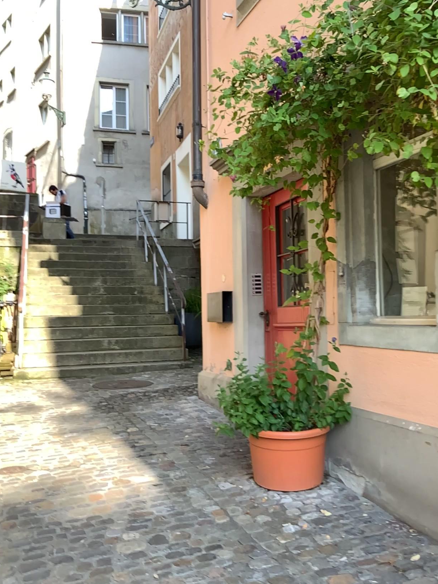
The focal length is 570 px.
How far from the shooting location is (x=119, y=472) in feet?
11.9

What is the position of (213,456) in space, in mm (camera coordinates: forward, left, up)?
(3927, 37, -1124)

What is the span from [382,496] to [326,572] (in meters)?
0.75

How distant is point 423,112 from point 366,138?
0.25 m

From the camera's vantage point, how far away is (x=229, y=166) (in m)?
3.29

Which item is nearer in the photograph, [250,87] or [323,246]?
[250,87]

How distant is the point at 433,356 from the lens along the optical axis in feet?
9.06

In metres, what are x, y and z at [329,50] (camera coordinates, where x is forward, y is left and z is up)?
(2.94, -0.57, 1.25)

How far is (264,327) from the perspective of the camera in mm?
4888

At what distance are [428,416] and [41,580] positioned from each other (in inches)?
75.1

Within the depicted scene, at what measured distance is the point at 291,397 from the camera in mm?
3512

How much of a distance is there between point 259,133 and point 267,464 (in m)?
1.95

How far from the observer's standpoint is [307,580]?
237 cm

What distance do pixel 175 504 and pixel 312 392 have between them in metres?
1.03

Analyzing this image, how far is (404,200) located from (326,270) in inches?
27.5

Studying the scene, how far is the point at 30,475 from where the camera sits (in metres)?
3.60

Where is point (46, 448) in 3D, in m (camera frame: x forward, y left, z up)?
(4.07, 1.21, -1.10)

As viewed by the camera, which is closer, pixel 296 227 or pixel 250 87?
pixel 250 87

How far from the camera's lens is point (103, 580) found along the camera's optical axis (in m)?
2.42

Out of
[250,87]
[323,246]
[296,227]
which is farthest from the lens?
[296,227]

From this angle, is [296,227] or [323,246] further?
[296,227]

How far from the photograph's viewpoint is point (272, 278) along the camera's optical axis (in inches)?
189

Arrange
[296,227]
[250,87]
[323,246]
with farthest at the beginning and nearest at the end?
[296,227] > [323,246] > [250,87]
